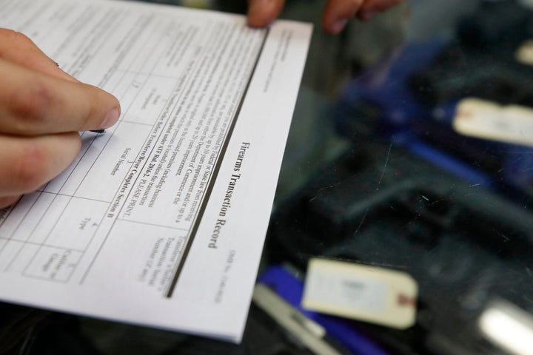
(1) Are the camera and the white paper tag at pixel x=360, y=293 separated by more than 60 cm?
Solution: Nope
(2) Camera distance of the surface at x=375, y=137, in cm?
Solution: Approximately 45.3 cm
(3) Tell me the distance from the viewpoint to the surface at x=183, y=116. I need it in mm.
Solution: Approximately 434 mm
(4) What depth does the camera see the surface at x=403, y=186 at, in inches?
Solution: Approximately 16.5 in
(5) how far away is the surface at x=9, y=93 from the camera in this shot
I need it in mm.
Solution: Approximately 329 mm
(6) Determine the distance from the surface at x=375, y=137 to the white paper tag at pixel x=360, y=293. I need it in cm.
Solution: Approximately 13.7 cm
